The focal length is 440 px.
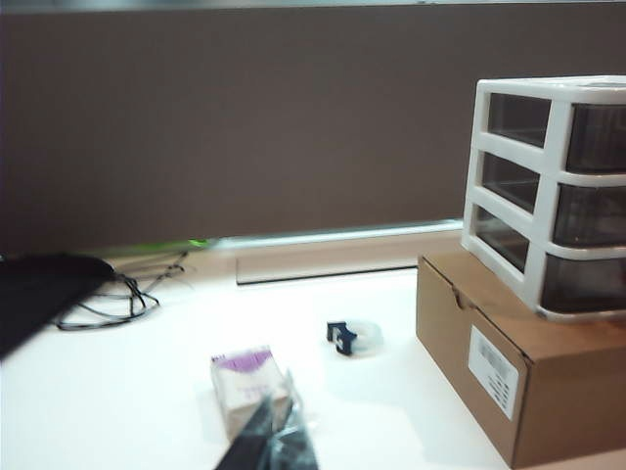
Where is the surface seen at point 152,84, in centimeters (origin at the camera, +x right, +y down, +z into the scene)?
(-23.0, -20.6, 60.8)

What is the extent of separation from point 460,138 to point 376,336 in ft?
1.254

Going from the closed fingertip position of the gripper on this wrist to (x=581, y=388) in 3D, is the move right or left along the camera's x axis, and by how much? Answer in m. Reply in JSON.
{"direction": "right", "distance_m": 0.177}

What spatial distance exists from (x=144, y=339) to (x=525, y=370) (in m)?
0.364

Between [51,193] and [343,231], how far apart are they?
43.9 centimetres

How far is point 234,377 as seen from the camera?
0.355 m

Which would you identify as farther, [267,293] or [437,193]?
[437,193]

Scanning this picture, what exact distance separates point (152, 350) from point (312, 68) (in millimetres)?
422

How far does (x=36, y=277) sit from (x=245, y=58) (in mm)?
390

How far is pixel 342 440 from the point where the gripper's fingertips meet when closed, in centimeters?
26.3

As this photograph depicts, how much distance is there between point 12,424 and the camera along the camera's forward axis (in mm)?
351

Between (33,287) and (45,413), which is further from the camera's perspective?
(33,287)

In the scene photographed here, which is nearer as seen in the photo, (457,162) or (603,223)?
(603,223)

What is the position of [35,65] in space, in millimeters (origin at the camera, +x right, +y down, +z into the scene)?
(-374, -224, 583)

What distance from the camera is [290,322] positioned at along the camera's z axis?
19.19 inches

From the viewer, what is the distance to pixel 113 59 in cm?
59.1

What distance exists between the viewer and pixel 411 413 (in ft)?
1.163

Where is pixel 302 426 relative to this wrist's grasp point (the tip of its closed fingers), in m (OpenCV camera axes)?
(-0.005, 0.109, 0.250)

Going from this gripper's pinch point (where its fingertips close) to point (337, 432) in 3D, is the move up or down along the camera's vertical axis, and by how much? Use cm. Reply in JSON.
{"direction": "down", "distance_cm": 11.1}

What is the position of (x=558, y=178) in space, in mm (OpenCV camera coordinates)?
(152, -37, 288)

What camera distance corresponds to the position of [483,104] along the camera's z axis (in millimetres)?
382

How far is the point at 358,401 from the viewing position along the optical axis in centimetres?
36.8

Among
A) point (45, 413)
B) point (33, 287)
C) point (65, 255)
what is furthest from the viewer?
point (65, 255)

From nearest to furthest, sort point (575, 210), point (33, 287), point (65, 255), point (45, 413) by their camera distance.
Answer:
point (575, 210) → point (45, 413) → point (33, 287) → point (65, 255)

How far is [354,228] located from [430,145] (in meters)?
0.176

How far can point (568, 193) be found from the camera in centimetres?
28.9

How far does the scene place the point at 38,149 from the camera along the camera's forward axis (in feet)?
2.039
